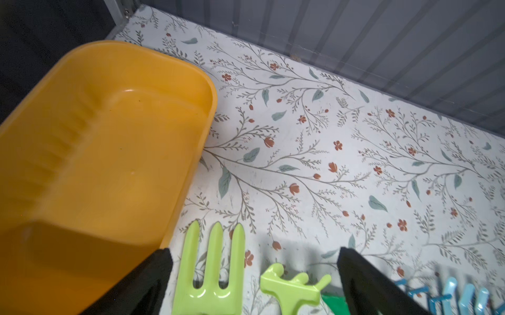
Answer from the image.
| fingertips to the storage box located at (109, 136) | Left by 18.3 centimetres, up by 0.7 centimetres, forward by 15.3 centimetres. |
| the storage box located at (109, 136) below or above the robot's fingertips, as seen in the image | Above. |
